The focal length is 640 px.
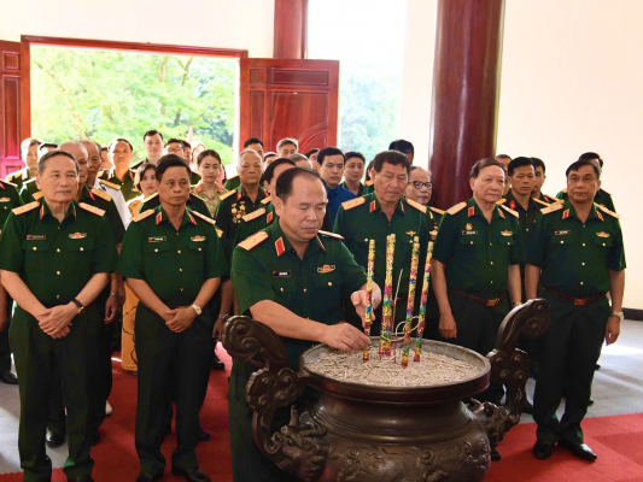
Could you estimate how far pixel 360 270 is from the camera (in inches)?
92.1

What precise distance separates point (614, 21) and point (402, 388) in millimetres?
6921

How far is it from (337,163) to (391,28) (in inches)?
330

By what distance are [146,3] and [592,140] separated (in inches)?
232

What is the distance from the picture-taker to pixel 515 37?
7.60 m

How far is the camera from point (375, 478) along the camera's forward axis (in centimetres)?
163

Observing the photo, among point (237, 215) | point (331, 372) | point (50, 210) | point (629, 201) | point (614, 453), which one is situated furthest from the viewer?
point (629, 201)

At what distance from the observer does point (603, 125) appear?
23.7ft

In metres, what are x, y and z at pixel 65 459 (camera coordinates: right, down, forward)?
(-1.27, 1.09, 3.22)

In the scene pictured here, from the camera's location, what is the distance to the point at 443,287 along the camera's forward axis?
3.56 metres

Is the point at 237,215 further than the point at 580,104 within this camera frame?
No

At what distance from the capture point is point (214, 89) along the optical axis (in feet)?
51.3

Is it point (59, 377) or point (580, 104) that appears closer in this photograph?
point (59, 377)

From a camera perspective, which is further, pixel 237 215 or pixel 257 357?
pixel 237 215

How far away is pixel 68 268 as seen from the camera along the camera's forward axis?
9.65ft

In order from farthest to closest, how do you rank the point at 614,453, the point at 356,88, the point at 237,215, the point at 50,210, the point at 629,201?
the point at 356,88 → the point at 629,201 → the point at 237,215 → the point at 614,453 → the point at 50,210

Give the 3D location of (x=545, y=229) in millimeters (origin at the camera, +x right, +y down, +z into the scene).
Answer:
(1282, -65, 3627)

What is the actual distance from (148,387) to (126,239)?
0.71 m

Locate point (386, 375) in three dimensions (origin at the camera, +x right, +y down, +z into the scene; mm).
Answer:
(189, 390, 1849)

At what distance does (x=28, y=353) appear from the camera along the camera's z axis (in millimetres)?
2861

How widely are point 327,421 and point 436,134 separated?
325cm

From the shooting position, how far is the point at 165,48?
8.54 metres

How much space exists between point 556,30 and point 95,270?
6325 mm
